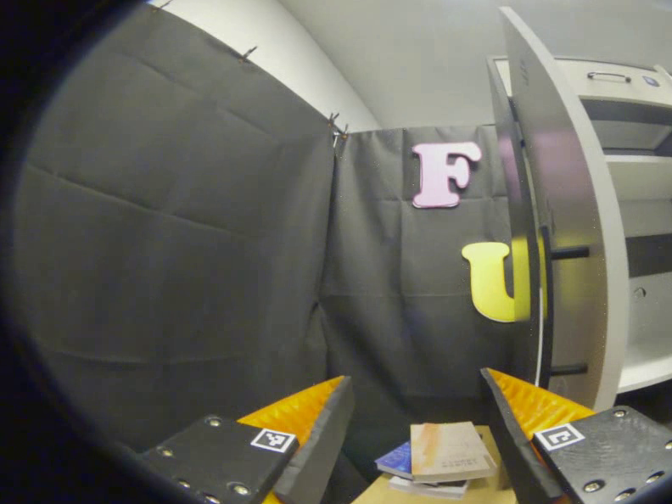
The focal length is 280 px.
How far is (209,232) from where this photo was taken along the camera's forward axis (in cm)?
68.3

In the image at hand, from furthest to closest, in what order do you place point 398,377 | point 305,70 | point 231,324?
point 305,70, point 398,377, point 231,324

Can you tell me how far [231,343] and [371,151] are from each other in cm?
100.8

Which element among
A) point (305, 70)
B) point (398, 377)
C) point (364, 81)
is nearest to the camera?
point (398, 377)

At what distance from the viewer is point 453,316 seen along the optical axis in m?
0.815

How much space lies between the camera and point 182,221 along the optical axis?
0.618 meters

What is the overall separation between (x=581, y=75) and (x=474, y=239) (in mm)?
693

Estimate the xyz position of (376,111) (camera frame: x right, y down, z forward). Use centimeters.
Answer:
(35.4, -175.6, 261.0)

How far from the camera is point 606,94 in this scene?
246mm

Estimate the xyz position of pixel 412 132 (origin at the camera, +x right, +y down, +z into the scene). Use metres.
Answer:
(0.323, -0.620, 1.091)

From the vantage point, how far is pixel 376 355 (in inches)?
35.79

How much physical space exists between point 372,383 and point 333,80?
2.499 meters

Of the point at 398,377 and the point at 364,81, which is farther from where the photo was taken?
the point at 364,81

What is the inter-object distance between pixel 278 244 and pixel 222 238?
21.7 centimetres

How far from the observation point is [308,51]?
5.231 ft

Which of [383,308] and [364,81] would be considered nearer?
[383,308]

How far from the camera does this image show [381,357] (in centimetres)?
90.1

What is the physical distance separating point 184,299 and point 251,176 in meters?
0.465

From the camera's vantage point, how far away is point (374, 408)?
2.898 feet

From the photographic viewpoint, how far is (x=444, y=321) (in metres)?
0.828

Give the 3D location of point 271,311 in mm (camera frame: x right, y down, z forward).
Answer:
(-211, 209, 820)

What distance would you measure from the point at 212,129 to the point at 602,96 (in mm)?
1010

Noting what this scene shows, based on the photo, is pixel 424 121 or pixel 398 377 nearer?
pixel 398 377
